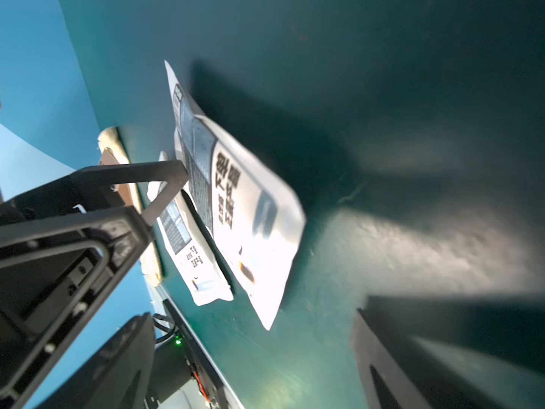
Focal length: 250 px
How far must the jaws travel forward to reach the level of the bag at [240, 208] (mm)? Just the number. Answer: 37
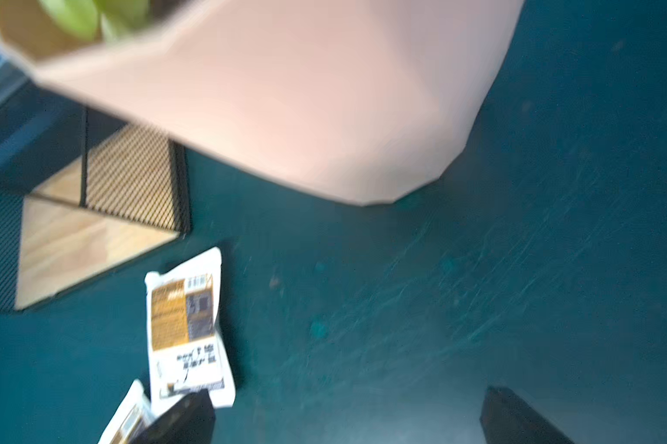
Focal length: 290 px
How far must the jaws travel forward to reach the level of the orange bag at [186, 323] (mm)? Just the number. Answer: 145
